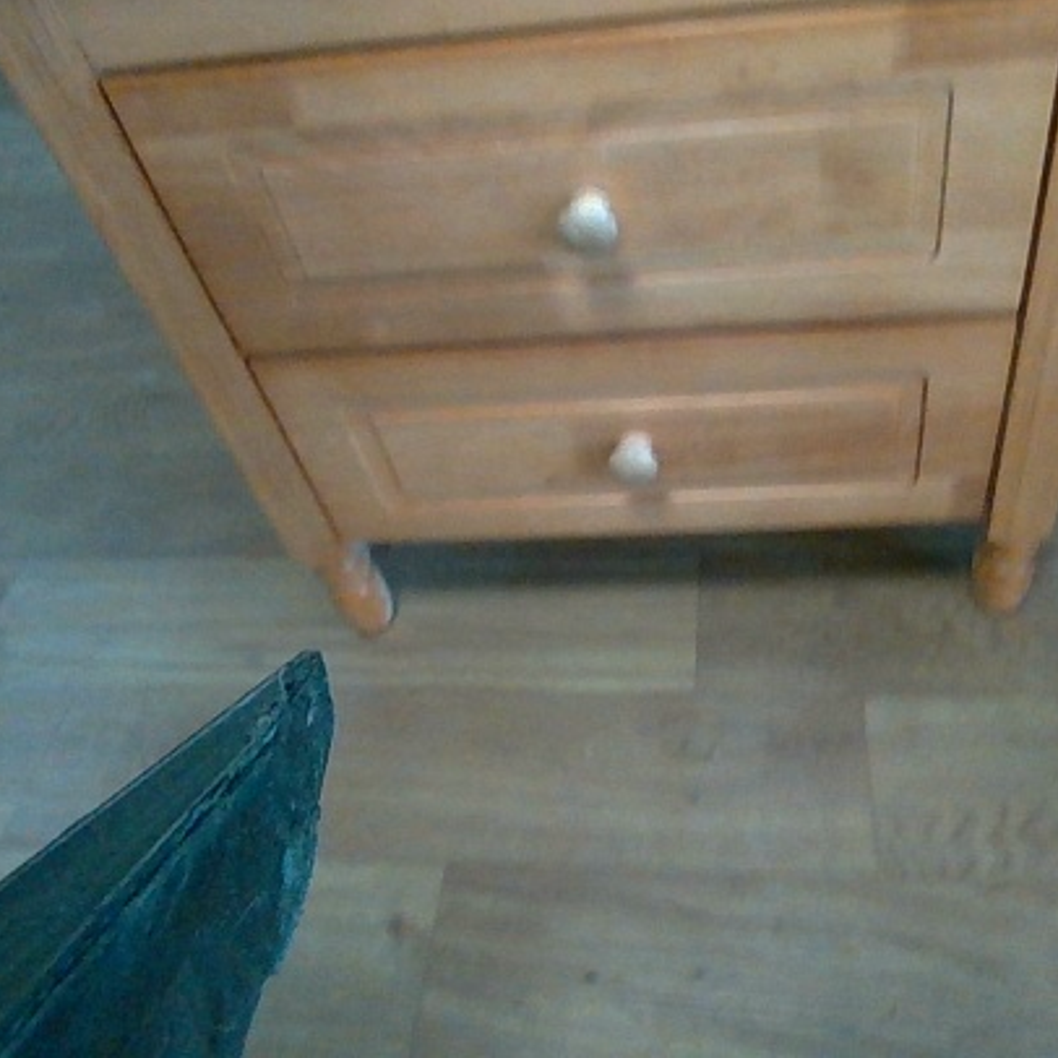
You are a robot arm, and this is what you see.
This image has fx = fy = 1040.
If a spotlight crossed the photo starting at the left edge, would it light the drawer at [788, 165] after or before lighting the centre? after
Which half of the photo, right or left, would you crop off to get rid of the part of the drawer at [788, 165]? right
